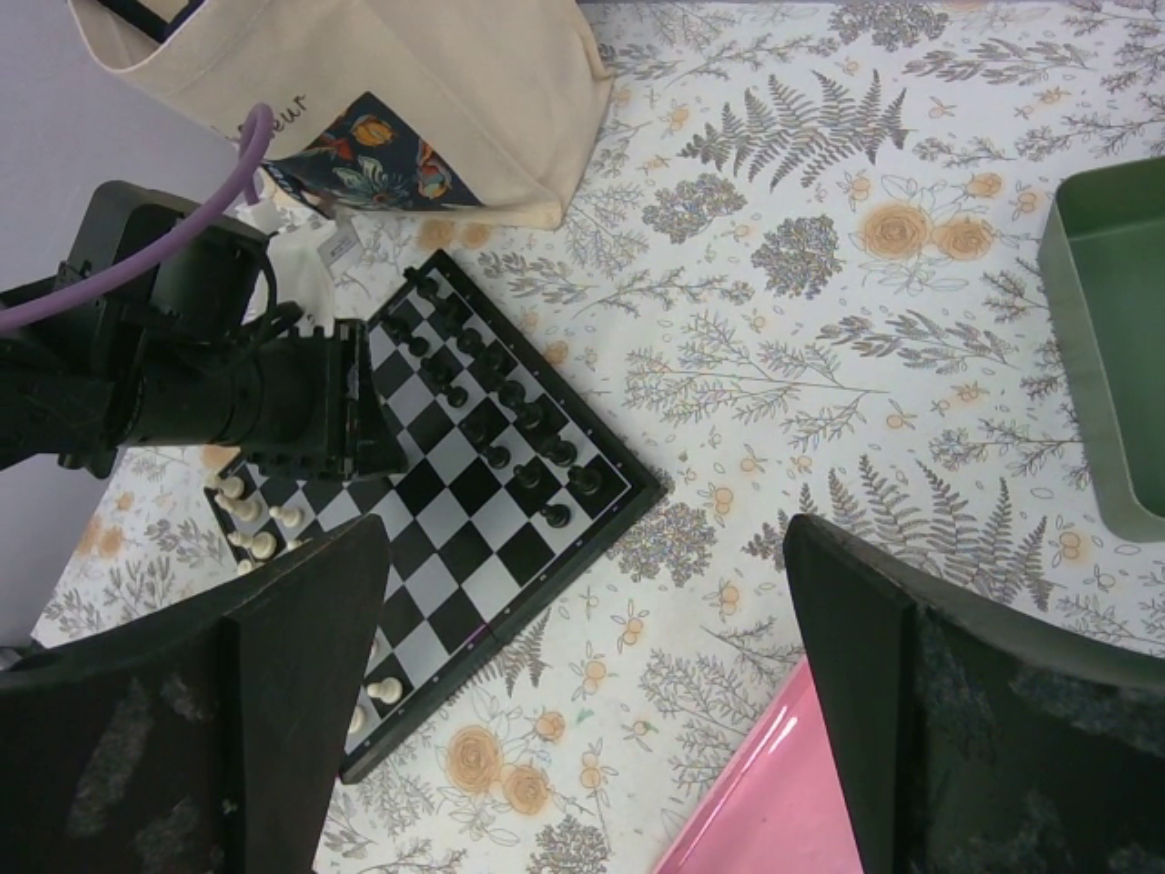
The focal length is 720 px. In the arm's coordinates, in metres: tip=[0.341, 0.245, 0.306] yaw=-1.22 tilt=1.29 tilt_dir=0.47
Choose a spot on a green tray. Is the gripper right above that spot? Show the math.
Green tray: at (1102, 250)
Going straight down, the gripper lands at: (792, 665)
Error right in the picture ~ 0.198 m
Error up in the picture ~ 0.212 m
Picture right, in the arm's axes = (cos(yaw), sin(yaw)) = (cos(-1.22), sin(-1.22)) = (0.344, -0.939)
Picture up, in the arm's axes = (-sin(yaw), cos(yaw)) = (0.939, 0.344)
Move = error right * picture right + error up * picture up = 0.198 * (0.344, -0.939) + 0.212 * (0.939, 0.344) = (0.267, -0.113) m
Goal = tip + move = (0.341, 0.245) + (0.267, -0.113) = (0.608, 0.132) m
Distance to move = sqrt(0.267**2 + (-0.113)**2) = 0.290 m
Lined up (within 0.02 m)? 0.290 >= 0.02, so no
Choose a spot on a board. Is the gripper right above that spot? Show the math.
Board: at (479, 563)
Going straight down, the gripper lands at: (792, 665)
Error right in the picture ~ -0.189 m
Error up in the picture ~ 0.071 m
Picture right, in the arm's axes = (cos(yaw), sin(yaw)) = (cos(-1.22), sin(-1.22)) = (0.344, -0.939)
Picture up, in the arm's axes = (-sin(yaw), cos(yaw)) = (0.939, 0.344)
Move = error right * picture right + error up * picture up = -0.189 * (0.344, -0.939) + 0.071 * (0.939, 0.344) = (0.002, 0.202) m
Goal = tip + move = (0.341, 0.245) + (0.002, 0.202) = (0.343, 0.447) m
Distance to move = sqrt(0.002**2 + 0.202**2) = 0.202 m
Lined up (within 0.02 m)? 0.202 >= 0.02, so no
